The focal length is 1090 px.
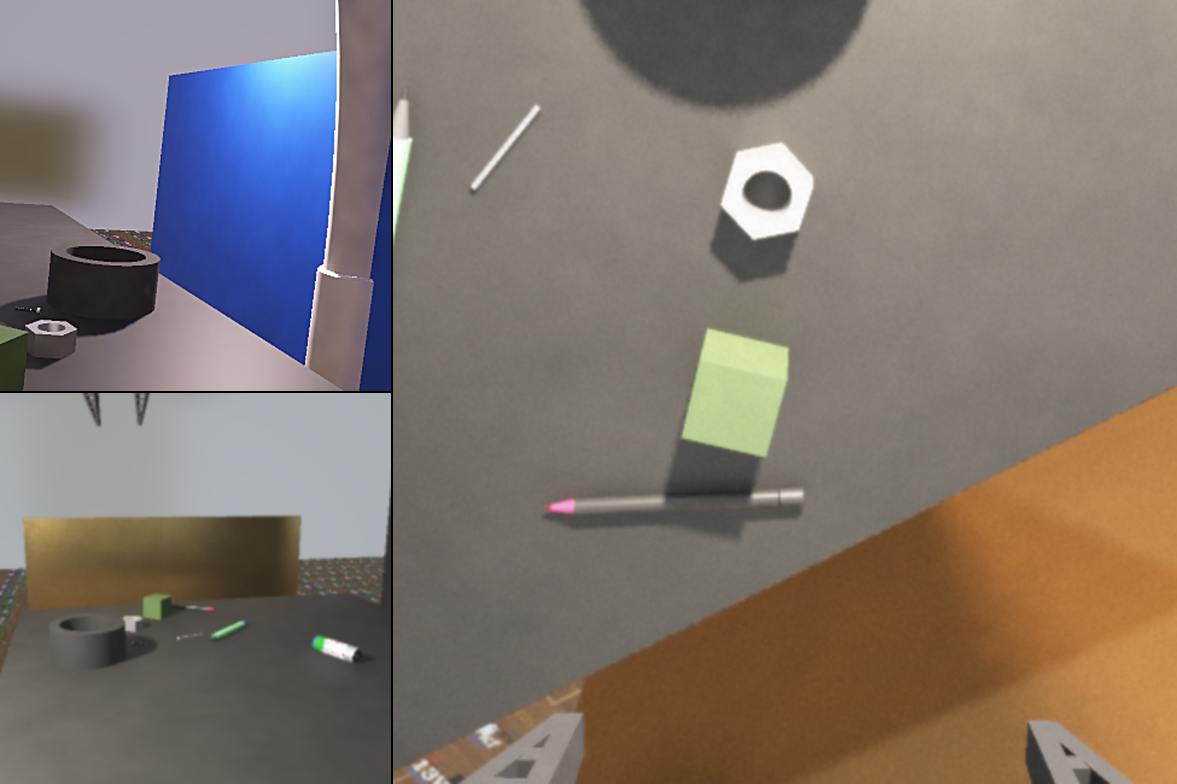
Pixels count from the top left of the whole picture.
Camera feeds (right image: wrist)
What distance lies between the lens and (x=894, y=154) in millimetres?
443

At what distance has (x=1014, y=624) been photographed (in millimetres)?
853

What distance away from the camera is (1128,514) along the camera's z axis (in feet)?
2.923

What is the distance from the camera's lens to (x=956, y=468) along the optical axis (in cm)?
50.0

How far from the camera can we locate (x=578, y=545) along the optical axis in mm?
522

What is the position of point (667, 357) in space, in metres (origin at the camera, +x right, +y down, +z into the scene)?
(-0.051, -0.015, 0.482)

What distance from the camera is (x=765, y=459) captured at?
501 mm

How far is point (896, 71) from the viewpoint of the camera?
1.412 ft

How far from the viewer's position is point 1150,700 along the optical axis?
27.96 inches

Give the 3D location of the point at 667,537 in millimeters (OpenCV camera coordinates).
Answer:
(-55, 69, 519)
